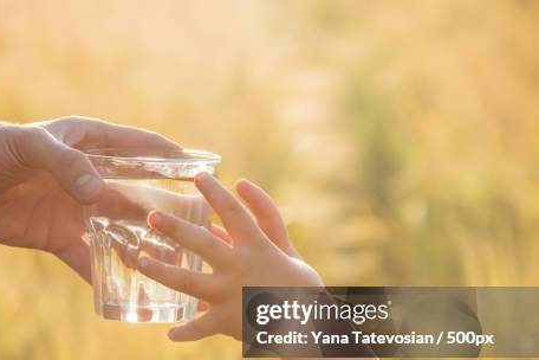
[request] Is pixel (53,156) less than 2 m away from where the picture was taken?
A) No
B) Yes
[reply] B) Yes
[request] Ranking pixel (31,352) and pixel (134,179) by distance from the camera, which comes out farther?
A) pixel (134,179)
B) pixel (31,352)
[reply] B) pixel (31,352)
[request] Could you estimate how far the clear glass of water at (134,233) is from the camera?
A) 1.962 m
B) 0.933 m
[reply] B) 0.933 m
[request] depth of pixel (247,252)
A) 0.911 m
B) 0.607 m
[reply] A) 0.911 m
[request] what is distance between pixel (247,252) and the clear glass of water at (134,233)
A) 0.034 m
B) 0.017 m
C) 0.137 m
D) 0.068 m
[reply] D) 0.068 m
